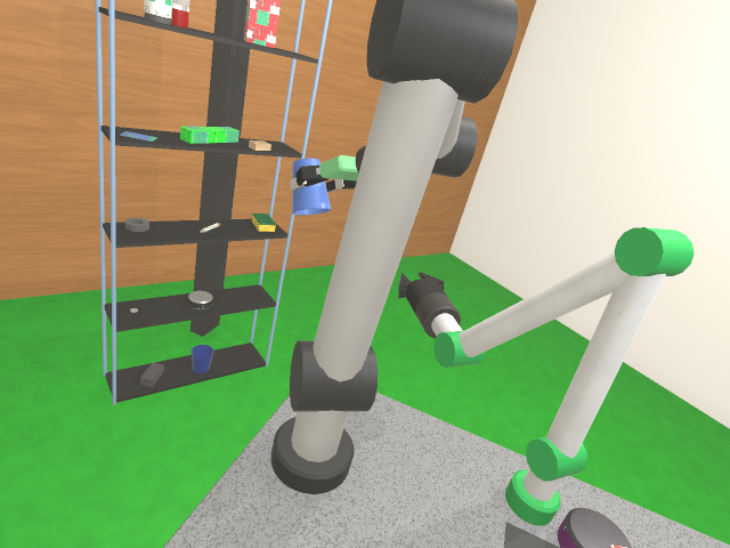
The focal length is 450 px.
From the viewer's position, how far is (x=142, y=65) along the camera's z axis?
182.2 centimetres

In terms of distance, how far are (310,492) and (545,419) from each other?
1787mm

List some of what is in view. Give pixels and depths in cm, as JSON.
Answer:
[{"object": "cup", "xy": [309, 193], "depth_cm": 80.0}]

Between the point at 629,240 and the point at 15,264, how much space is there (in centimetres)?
223.8

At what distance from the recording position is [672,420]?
7.556 ft

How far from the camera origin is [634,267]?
1.579ft

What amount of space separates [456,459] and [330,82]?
2.113 meters

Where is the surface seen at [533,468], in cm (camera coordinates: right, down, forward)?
(22.2, 25.7, 60.0)

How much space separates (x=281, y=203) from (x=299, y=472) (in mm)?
2098

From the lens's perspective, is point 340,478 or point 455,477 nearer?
point 340,478

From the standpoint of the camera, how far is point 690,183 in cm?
238.6

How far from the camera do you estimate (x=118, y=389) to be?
163.0 centimetres

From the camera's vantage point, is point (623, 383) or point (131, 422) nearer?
point (131, 422)

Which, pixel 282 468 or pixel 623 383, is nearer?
pixel 282 468

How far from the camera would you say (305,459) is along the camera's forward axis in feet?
1.904

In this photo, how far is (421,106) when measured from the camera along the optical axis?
14.10 inches

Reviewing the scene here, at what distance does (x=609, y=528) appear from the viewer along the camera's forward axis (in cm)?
59.6

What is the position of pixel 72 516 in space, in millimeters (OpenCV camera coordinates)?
(-788, 653, 1224)
